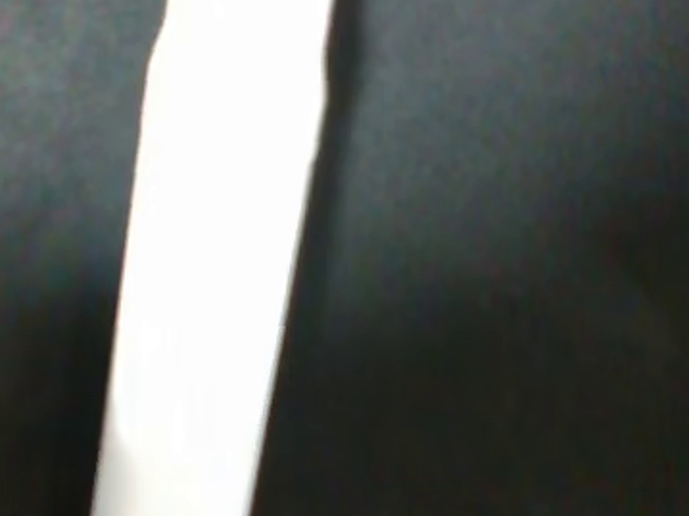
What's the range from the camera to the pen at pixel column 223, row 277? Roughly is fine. 11 cm
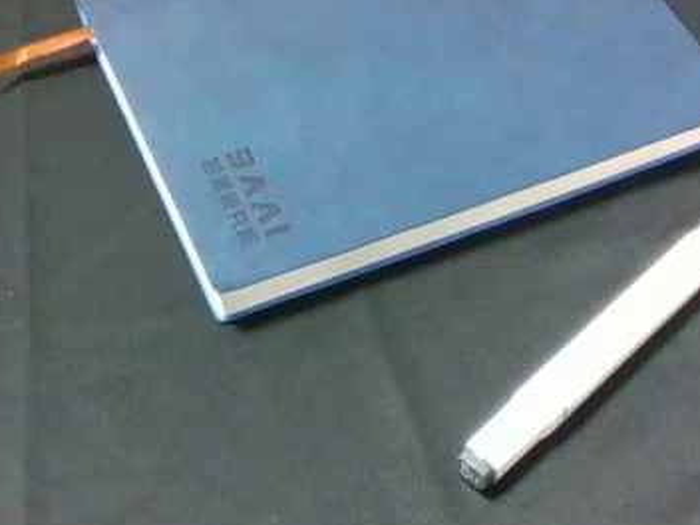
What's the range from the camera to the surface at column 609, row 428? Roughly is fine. 38 cm
